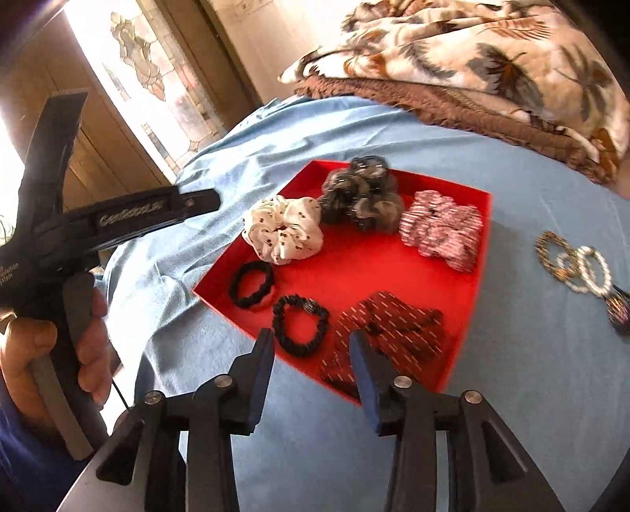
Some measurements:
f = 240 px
Which is the closer of the two, the red tray at <449, 313> or the dark red scrunchie at <389, 335>? Answer in JSON. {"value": "dark red scrunchie"}
how much further is the surface at <395, 248> than the surface at <256, 462> from the cam
(Unit: cm) Answer in JSON. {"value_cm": 7.9}
Please report the distance between the lens and the surface at <368, 105>. (Unit: cm) Answer in JSON. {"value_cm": 42.7}
Estimate how far from the lens the surface at <384, 342> is. (Unit: cm) Answer in JSON. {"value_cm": 14.5}
What depth would a depth sensor at the camera report for the surface at <382, 70>? (Unit: cm) Answer in JSON. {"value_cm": 34.1}
What's the depth to the surface at <415, 226>? (Unit: cm) Answer in JSON. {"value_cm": 20.8}
What depth would a depth sensor at the camera report for the surface at <384, 376>? (Unit: cm) Answer in JSON. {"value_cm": 8.3}
Determine the distance from the red tray at <449, 313> to the dark red scrunchie at <389, 335>. (Unit: cm) Answer in JSON. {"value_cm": 6.9}
